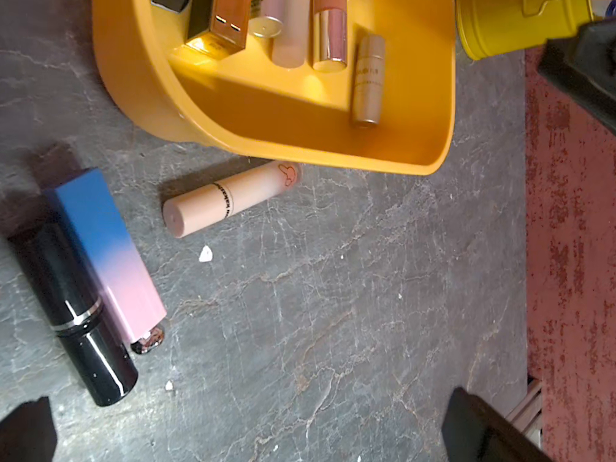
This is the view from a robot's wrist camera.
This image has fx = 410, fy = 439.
Prompt: find the forward offset of the blue-pink lipstick @ 105,252 from the fingertips along the gripper's axis
Measure in centimeters. Just the number.
Response: 7.6

Prompt: Am I to the right of the blue-pink lipstick @ 105,252, meaning I should slide left? Reply YES or NO.
Response: YES.

